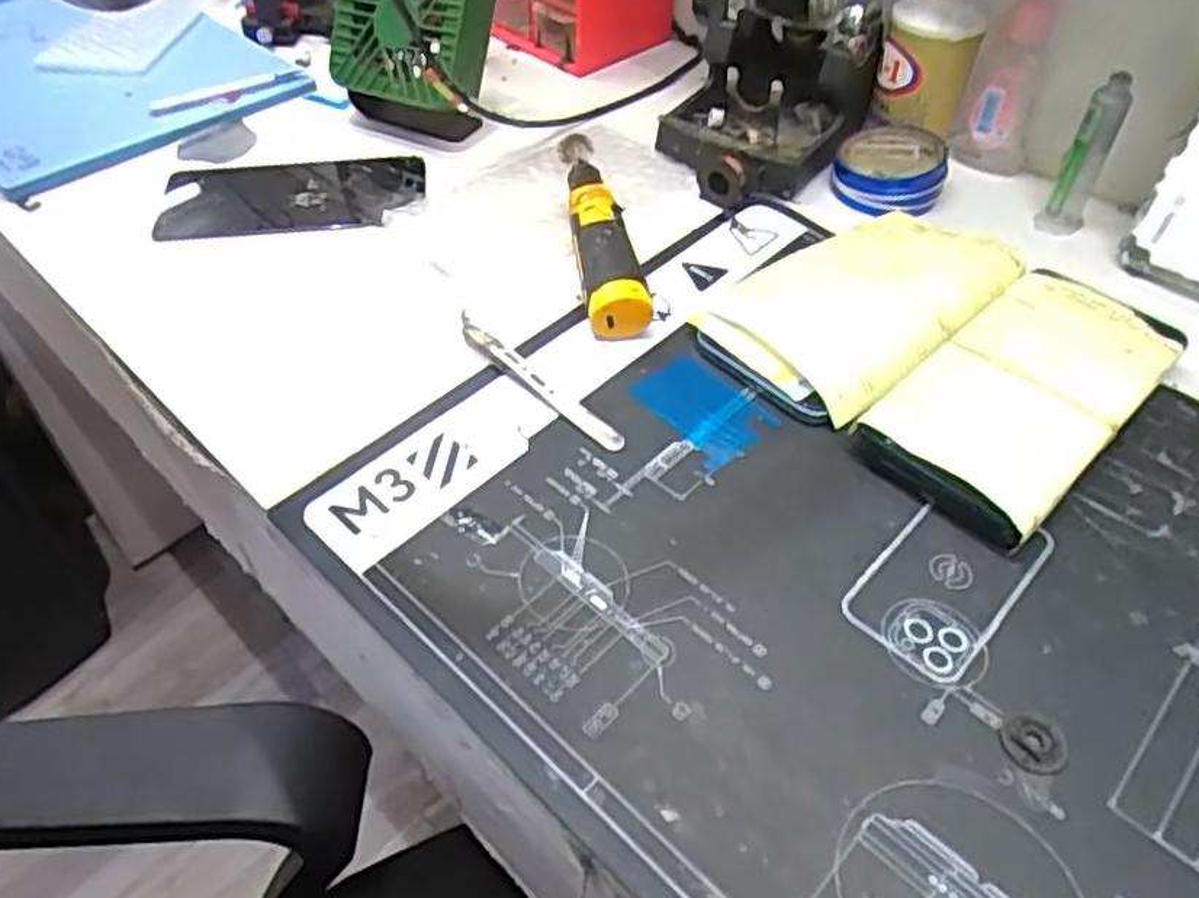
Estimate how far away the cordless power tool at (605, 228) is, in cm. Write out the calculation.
Opposite edges: (583, 134), (624, 340)
Physical size across the view ≈ 11.5 cm
Size in the image = √((624 − 583)² + (340 − 134)²) = 210 px
Focal length ≈ 900 px
Distance = focal length × physical size ÷ size in the image = 900 × 11.5 ÷ 210 = 49.3 cm
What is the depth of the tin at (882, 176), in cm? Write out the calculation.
Opposite edges: (830, 171), (948, 170)
Physical size across the view ≈ 6.9 cm
Size in the image = √((948 − 830)² + (171 − 170)²) = 118 px
Distance = focal length × physical size ÷ size in the image = 900 × 6.9 ÷ 118 = 52.6 cm
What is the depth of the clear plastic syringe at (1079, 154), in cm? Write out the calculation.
Opposite edges: (1127, 71), (1052, 234)
Physical size across the view ≈ 9.7 cm
Size in the image = √((1127 − 1052)² + (234 − 71)²) = 179 px
Distance = focal length × physical size ÷ size in the image = 900 × 9.7 ÷ 179 = 48.8 cm
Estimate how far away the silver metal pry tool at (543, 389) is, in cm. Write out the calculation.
Opposite edges: (460, 320), (623, 449)
Physical size across the view ≈ 9.7 cm
Size in the image = √((623 − 460)² + (449 − 320)²) = 208 px
Distance = focal length × physical size ÷ size in the image = 900 × 9.7 ÷ 208 = 42.0 cm
